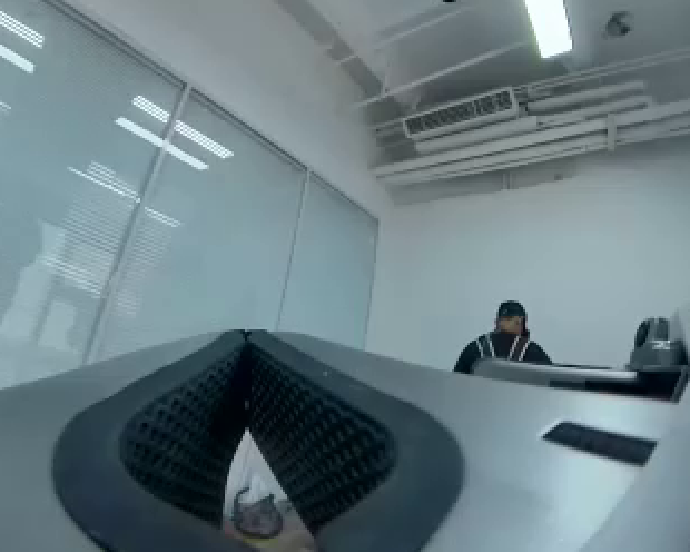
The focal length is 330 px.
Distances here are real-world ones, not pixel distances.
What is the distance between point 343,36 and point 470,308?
221.3cm

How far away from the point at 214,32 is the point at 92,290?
156.6 cm

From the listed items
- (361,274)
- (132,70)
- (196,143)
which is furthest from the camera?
(361,274)

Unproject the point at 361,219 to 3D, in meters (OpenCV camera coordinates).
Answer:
(0.144, -0.453, 2.794)

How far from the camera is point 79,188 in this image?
3.371 feet

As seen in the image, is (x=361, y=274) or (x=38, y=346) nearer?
(x=38, y=346)

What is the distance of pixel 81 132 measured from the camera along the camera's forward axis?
99.2 cm

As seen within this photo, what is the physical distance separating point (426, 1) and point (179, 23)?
1688mm

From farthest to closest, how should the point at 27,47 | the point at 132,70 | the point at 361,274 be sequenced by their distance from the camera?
1. the point at 361,274
2. the point at 132,70
3. the point at 27,47

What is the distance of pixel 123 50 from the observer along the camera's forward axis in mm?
1070

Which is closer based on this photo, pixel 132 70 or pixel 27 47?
pixel 27 47

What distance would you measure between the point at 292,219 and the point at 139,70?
127.3 cm

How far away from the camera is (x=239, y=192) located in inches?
68.42

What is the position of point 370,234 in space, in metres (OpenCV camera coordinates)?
(0.219, -0.337, 2.906)

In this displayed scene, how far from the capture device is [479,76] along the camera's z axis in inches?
98.81

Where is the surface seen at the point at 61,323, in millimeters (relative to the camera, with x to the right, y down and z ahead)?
(-1058, 263, 1044)

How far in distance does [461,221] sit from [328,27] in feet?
6.266

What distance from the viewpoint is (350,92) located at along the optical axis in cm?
268.6

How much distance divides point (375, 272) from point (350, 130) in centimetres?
121.5

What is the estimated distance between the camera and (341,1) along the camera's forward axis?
5.973 ft

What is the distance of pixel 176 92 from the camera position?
134.4cm

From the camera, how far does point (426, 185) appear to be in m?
3.049

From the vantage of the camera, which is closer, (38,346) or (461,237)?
(38,346)
